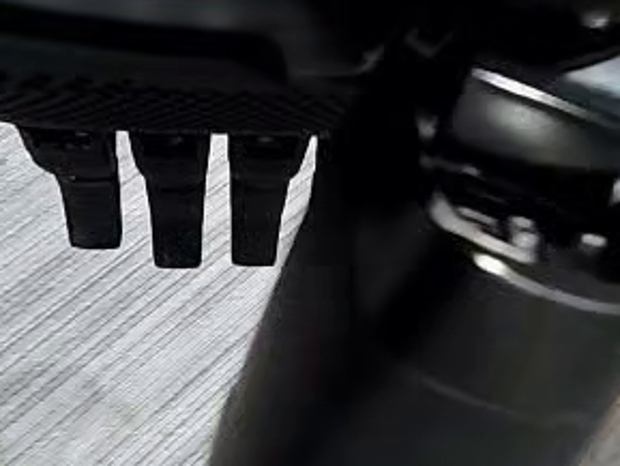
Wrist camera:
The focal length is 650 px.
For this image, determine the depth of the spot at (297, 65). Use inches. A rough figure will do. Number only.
3
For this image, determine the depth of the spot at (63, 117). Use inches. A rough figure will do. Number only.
3
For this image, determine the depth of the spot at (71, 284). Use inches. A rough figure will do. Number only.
25
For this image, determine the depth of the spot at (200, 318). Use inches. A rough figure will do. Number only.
26
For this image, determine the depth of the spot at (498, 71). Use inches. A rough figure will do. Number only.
3
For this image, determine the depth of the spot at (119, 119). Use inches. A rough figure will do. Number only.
3
